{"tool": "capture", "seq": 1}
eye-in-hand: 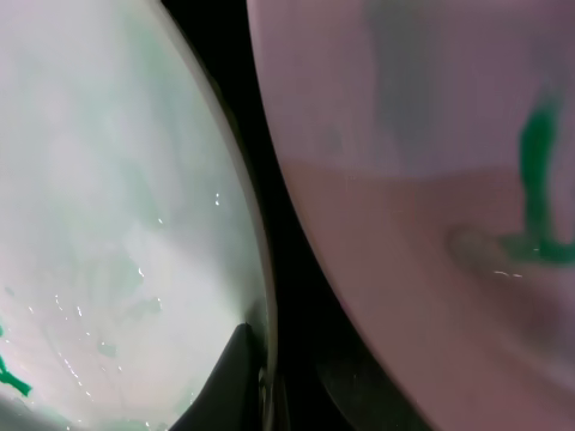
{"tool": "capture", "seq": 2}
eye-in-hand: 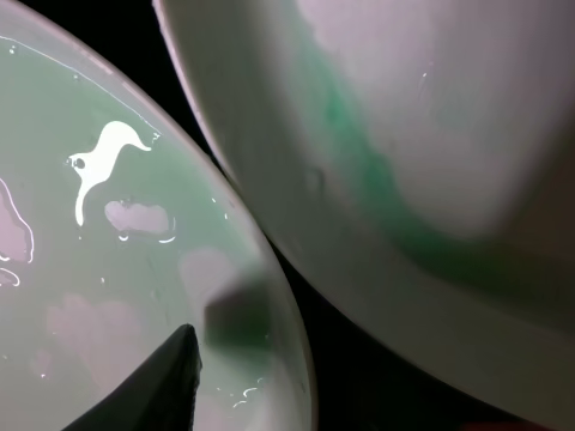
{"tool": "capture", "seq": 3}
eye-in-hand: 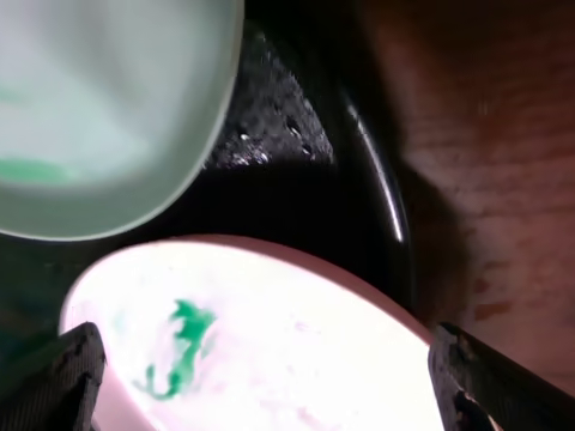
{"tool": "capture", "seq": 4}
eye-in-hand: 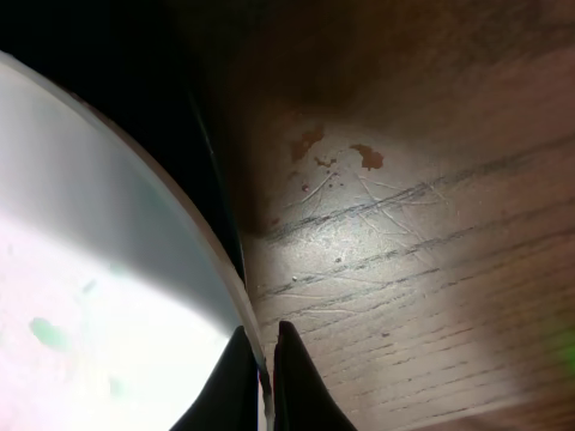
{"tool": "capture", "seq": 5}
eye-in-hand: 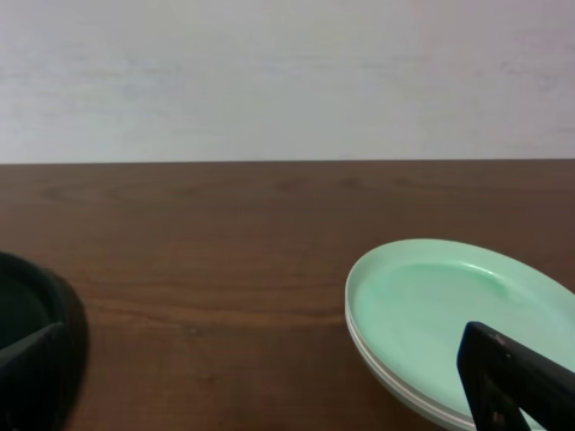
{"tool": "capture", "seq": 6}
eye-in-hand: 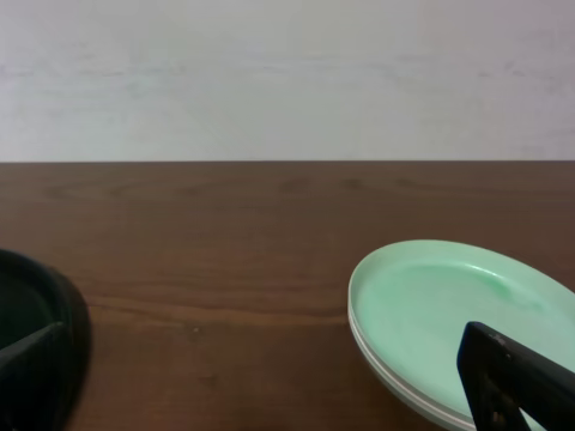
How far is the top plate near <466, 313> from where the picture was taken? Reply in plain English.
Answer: From where the picture was taken, the top plate near <466, 313> is about 33 cm away.
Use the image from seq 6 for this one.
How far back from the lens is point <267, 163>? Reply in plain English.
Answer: Point <267, 163> has a depth from the camera of 61 cm.
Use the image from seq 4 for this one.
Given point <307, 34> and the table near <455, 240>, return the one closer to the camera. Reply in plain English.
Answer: When point <307, 34> and the table near <455, 240> are compared by distance to the camera, the closer is point <307, 34>.
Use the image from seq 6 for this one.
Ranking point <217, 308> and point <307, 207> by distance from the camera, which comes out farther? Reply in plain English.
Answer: Of point <217, 308> and point <307, 207>, the more distant from the viewpoint is point <307, 207>.
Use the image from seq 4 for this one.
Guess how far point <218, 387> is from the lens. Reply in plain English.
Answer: Measured from the camera, point <218, 387> is 6 cm away.
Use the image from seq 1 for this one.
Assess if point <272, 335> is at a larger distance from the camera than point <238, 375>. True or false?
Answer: true
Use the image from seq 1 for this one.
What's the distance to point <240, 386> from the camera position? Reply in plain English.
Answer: The distance between the lens and point <240, 386> is 6 cm.
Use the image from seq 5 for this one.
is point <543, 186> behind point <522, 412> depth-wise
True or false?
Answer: true
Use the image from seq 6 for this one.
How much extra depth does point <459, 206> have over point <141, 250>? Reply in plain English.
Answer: Point <459, 206> is farther from the camera than point <141, 250> by 9 cm.
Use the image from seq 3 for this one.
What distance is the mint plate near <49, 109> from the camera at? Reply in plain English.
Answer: The mint plate near <49, 109> has a depth from the camera of 13 cm.
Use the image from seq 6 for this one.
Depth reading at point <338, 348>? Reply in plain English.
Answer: The distance between the lens and point <338, 348> is 31 cm.
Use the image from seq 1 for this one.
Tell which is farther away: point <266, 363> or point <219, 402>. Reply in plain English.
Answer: Looking at point <266, 363> and point <219, 402>, the one further back is point <266, 363>.
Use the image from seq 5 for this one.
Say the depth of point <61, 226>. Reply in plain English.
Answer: The estimated depth of point <61, 226> from the camera is 45 cm.
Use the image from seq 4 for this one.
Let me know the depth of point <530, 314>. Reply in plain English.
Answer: From where the picture was taken, point <530, 314> is about 13 cm away.
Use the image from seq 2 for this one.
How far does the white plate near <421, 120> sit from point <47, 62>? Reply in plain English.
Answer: The white plate near <421, 120> lies at a distance from point <47, 62> of about 8 cm.
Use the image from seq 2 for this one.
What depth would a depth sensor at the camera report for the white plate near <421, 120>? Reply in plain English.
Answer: As far as I can tell, the white plate near <421, 120> is 8 cm from the camera.
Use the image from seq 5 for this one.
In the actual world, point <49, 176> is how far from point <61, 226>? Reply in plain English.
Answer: Straight-line distance, point <49, 176> to point <61, 226>: 17 cm.
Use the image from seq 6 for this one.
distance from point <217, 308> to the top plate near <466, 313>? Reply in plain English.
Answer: The actual distance between point <217, 308> and the top plate near <466, 313> is close to 21 cm.
